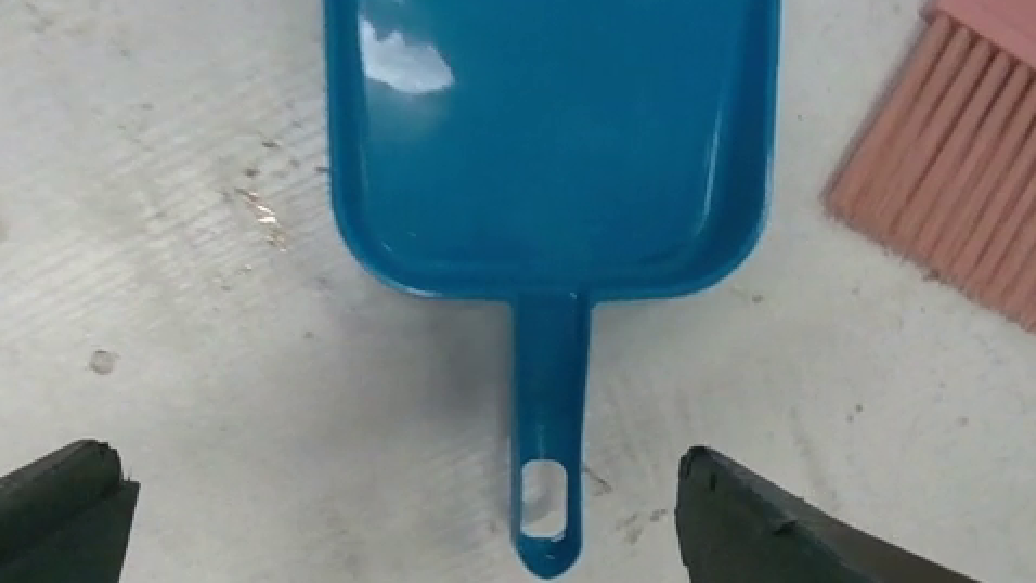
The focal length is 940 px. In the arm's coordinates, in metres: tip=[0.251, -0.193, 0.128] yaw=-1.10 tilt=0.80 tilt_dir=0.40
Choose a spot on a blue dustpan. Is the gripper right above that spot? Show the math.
Blue dustpan: pixel (551, 24)
Spot straight below the gripper: (382, 379)
Error right in the picture ≈ 0.046 m
Error up in the picture ≈ 0.100 m
Picture right, in the arm's axes = (cos(yaw), sin(yaw)) = (cos(-1.10), sin(-1.10)) = (0.454, -0.891)
Picture up, in the arm's axes = (-sin(yaw), cos(yaw)) = (0.891, 0.454)
Move = error right * picture right + error up * picture up = 0.046 * (0.454, -0.891) + 0.100 * (0.891, 0.454) = (0.110, 0.004) m
Target = tip + move = (0.251, -0.193) + (0.110, 0.004) = (0.361, -0.189) m
Length of the move = sqrt(0.110^2 + 0.004^2) = 0.110 m
Lined up (within 0.02 m)? 0.110 >= 0.02, so no
